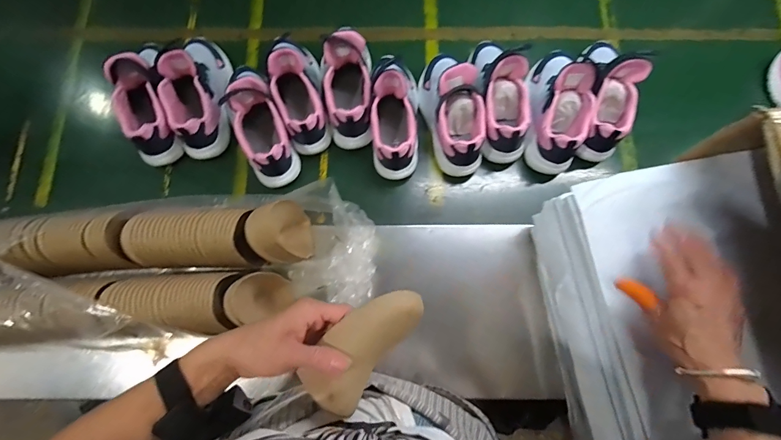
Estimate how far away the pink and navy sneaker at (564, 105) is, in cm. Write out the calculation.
Opposite edges: (560, 50), (553, 175)
Actual span across the view ≈ 21.0 cm
Apparent span = √((560 − 553)² + (175 − 50)²) = 125 px
Focal length ≈ 360 px
Distance from the camera = focal length × actual span / apparent span = 360 × 21.0 / 125 = 60.5 cm
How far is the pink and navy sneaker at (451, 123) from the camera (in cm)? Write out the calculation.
Opposite edges: (440, 54), (464, 177)
Actual span across the view ≈ 21.3 cm
Apparent span = √((464 − 440)² + (177 − 54)²) = 125 px
Distance from the camera = focal length × actual span / apparent span = 360 × 21.3 / 125 = 61.3 cm
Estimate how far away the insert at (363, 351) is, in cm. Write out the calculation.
Opposite edges: (408, 290), (321, 408)
Actual span across the view ≈ 13.9 cm
Apparent span = √((408 − 321)² + (408 − 290)²) = 147 px
Distance from the camera = focal length × actual span / apparent span = 360 × 13.9 / 147 = 34.0 cm
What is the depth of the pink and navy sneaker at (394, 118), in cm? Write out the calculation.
Opposite edges: (392, 55), (395, 180)
Actual span across the view ≈ 21.0 cm
Apparent span = √((395 − 392)² + (180 − 55)²) = 125 px
Distance from the camera = focal length × actual span / apparent span = 360 × 21.0 / 125 = 60.5 cm
